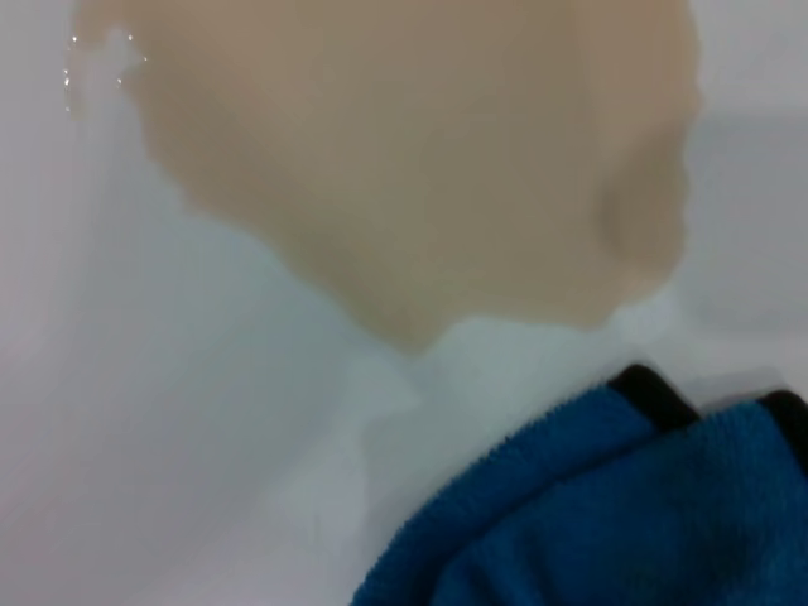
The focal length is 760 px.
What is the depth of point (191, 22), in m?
0.175
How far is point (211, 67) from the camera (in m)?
0.176
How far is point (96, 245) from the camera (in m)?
0.174
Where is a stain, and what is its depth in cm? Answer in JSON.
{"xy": [447, 160], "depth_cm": 17.7}
